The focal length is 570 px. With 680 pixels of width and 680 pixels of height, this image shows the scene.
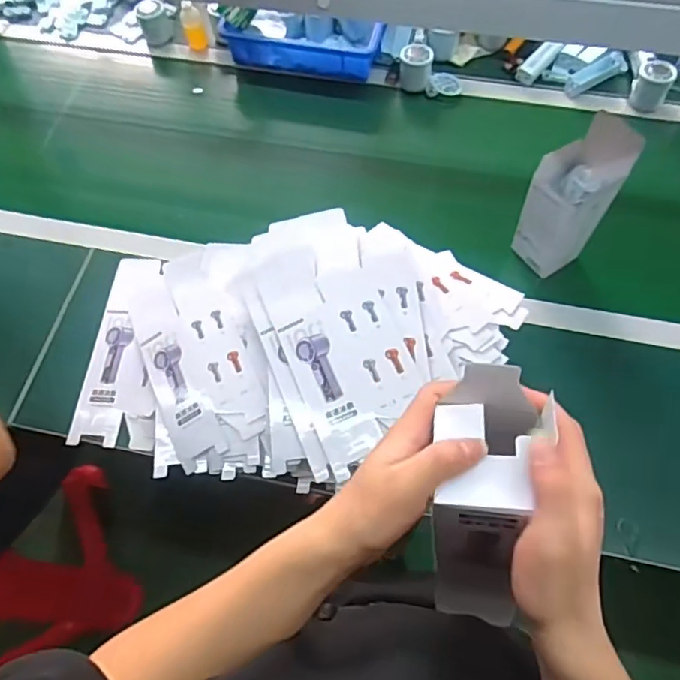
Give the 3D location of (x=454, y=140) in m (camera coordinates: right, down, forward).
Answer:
(0.193, -0.337, 0.965)

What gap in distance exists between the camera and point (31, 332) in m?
1.14

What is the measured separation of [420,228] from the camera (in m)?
1.02

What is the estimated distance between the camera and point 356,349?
0.69 m

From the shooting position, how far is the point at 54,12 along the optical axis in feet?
3.65

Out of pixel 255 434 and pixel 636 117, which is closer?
pixel 255 434

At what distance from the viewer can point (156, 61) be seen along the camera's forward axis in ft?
3.63

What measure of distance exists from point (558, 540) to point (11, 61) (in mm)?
1237

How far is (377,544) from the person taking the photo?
0.37 metres

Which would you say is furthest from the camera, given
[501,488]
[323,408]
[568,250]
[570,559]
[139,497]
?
[139,497]

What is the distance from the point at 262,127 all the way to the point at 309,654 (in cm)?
92.2

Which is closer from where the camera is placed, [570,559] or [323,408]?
[570,559]

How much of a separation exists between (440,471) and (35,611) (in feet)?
3.39

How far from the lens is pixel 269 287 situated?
0.76m

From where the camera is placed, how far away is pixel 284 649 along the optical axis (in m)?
0.41

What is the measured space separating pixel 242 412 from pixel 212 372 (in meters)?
0.07

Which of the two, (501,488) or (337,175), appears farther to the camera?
(337,175)

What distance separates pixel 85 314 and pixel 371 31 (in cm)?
68.8

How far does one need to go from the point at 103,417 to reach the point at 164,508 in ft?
2.08

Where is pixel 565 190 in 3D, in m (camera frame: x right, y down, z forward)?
(0.295, -0.196, 0.746)

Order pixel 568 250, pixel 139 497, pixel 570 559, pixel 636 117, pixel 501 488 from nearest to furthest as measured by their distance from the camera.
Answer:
pixel 570 559, pixel 501 488, pixel 568 250, pixel 636 117, pixel 139 497

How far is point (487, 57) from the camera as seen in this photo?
1.01 m

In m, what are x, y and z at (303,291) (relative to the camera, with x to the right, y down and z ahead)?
(-0.047, -0.062, 0.731)
